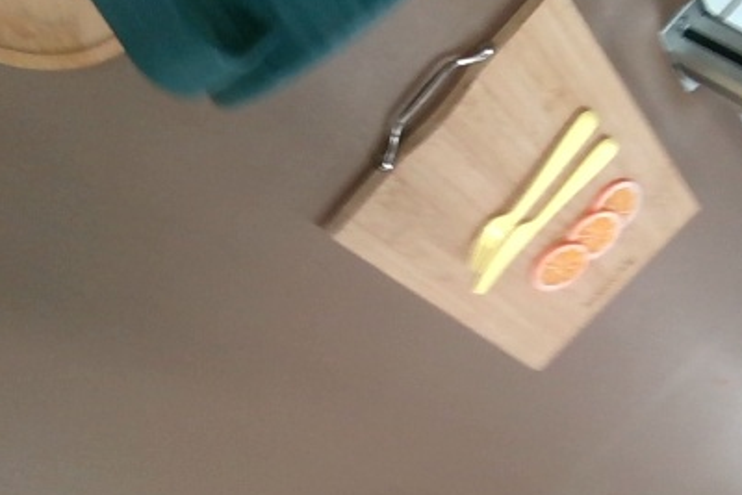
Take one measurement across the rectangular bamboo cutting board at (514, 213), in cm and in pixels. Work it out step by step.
True span ≈ 23.8 cm
Edges: (433, 303), (626, 90)
Apparent span = √((626 - 433)² + (303 - 90)²) = 287 px
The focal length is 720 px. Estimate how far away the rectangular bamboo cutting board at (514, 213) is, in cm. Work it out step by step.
Depth = focal length × true span / apparent span = 720 × 23.8 / 287 = 59.7 cm
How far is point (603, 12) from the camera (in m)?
0.544
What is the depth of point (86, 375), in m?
0.516
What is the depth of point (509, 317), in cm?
69.4
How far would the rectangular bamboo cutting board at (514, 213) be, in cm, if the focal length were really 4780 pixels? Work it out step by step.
Depth = focal length × true span / apparent span = 4780 × 23.8 / 287 = 396.4 cm
